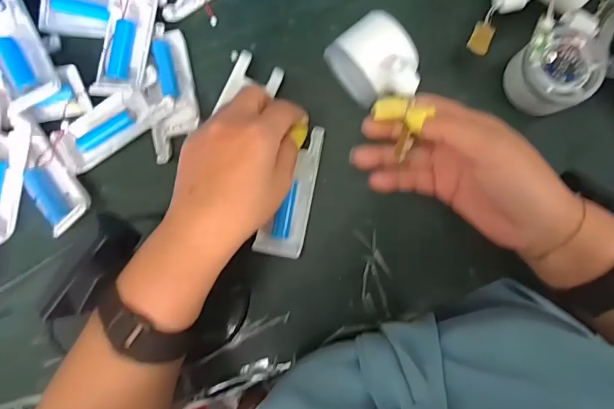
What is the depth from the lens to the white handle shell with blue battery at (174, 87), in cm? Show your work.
Edge pixels: (162, 28), (170, 160)
Real span across the line of sight ≈ 11.2 cm
Span in pixels = √((170 - 162)² + (160 - 28)²) = 132 px
Focal length ≈ 410 px
Depth = focal length · real span / span in pixels = 410 · 11.2 / 132 = 34.8 cm
